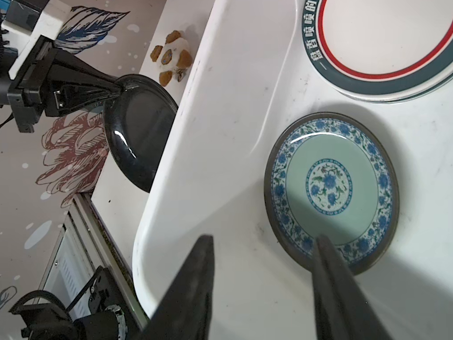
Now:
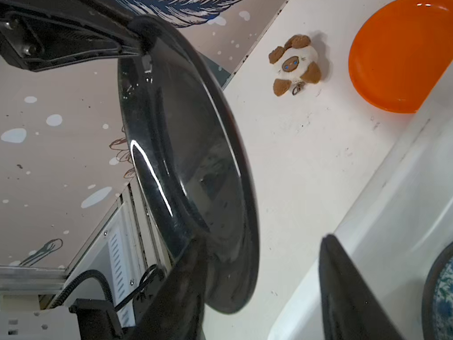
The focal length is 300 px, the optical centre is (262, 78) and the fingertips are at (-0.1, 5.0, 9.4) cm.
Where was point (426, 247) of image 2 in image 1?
[259, 154]
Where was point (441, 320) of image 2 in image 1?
[278, 198]
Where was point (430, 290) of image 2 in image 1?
[268, 182]
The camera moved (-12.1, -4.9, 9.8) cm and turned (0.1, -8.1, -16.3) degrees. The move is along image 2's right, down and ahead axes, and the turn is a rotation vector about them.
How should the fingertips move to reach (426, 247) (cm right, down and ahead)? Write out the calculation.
In image 1: (259, 154)
Lens distortion: small
With the camera's turn undone = (259, 154) rotated by (-0.1, 8.1, 16.3) degrees = (280, 157)
Parallax in x = 280 - 426 = -146 px
Pixels from centre = 280 - 262 = 18 px
Depth = (focal length * move right - pixels from centre * move ahead) / parallax = (300 * (-12.1) - 18 * 9.8) / (-146) = (-3630 - 176.4) / (-146) = -3806.4 / (-146) = 26.1 cm
Right of the camera ~ 14.3 cm
Down from the camera ~ 13.9 cm
From the fingertips = (right, down, depth) - fingertips = (14.3, 13.9, 26.1) - (-0.1, 5.0, 9.4) = (14.4, 8.9, 16.7) cm
Between the fingers? no
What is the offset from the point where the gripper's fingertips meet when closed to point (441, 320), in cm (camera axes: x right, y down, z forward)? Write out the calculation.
In image 1: (278, 198)
Lens distortion: small
With the camera's turn undone = (278, 198) rotated by (-0.1, 8.1, 16.3) degrees = (285, 205)
Parallax in x = 285 - 441 = -156 px
Pixels from centre = 285 - 262 = 23 px
Depth = (focal length * move right - pixels from centre * move ahead) / parallax = (300 * (-12.1) - 23 * 9.8) / (-156) = (-3630 - 225.4) / (-156) = -3855.4 / (-156) = 24.7 cm
Right of the camera ~ 14.9 cm
Down from the camera ~ 18.8 cm
From the fingertips = (right, down, depth) - fingertips = (14.9, 18.8, 24.7) - (-0.1, 5.0, 9.4) = (15.0, 13.8, 15.3) cm
Between the fingers? no
